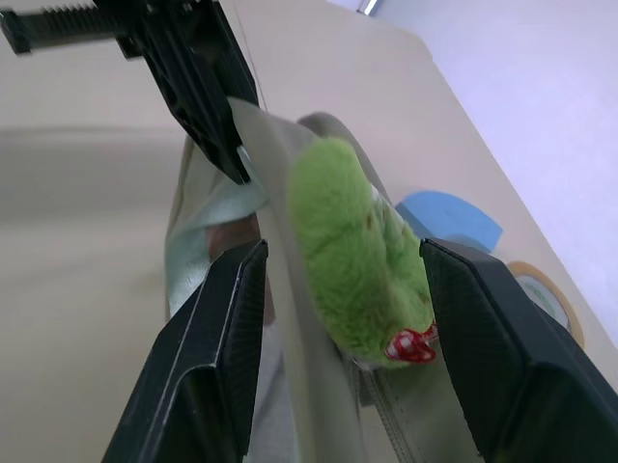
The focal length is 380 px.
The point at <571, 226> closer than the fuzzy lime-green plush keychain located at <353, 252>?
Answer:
No.
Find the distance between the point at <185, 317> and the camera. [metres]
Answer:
0.066 m.
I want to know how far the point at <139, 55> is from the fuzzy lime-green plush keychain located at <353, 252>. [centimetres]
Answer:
12.5 cm.
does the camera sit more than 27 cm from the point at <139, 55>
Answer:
No.
